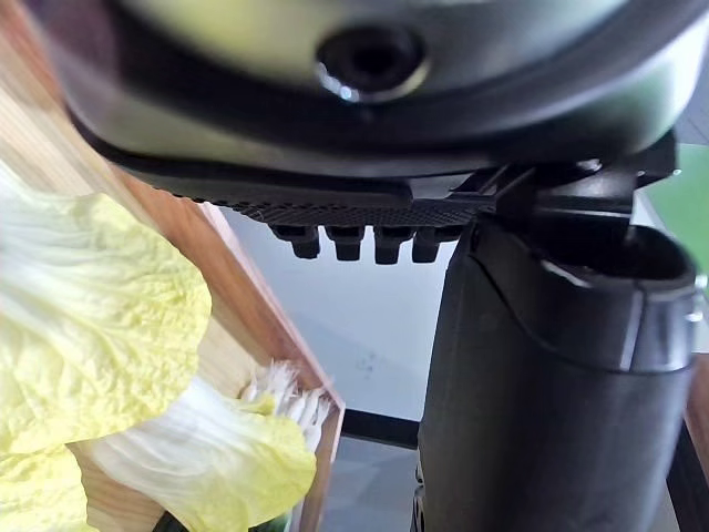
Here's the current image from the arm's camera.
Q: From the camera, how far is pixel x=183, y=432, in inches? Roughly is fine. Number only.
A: 9
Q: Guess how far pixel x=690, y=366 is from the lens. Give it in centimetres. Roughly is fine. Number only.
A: 4
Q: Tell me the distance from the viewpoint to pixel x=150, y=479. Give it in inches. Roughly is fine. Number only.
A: 8
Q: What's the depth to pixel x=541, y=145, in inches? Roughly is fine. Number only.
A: 2
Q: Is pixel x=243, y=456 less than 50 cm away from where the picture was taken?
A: Yep.
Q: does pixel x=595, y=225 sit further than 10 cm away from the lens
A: Nope.
